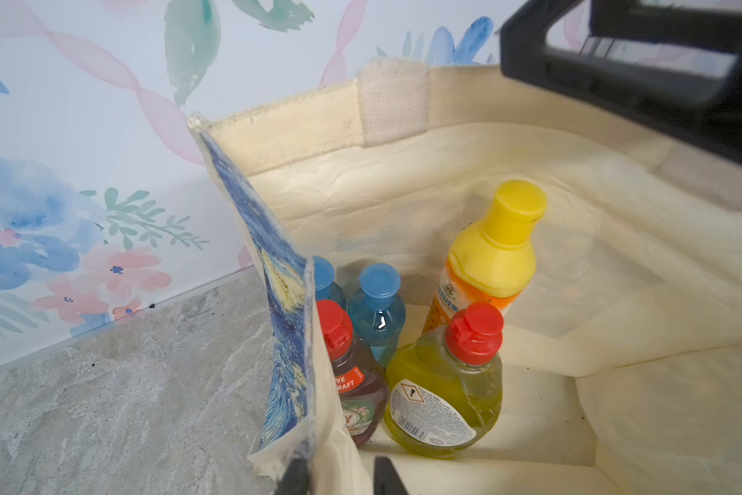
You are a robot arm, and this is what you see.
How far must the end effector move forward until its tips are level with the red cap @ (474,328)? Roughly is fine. 9 cm along the approach axis.
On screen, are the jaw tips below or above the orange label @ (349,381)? The jaw tips appear below the orange label @ (349,381) in the picture.
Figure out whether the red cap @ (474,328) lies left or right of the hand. right
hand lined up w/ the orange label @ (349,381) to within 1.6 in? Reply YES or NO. NO
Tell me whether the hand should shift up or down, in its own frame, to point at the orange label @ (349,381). It's down.
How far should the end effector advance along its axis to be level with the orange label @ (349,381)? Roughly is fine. I'd say 10 cm.
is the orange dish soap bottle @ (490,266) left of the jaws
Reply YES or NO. NO
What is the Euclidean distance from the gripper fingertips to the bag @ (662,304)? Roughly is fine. I'd put it at 24 cm.
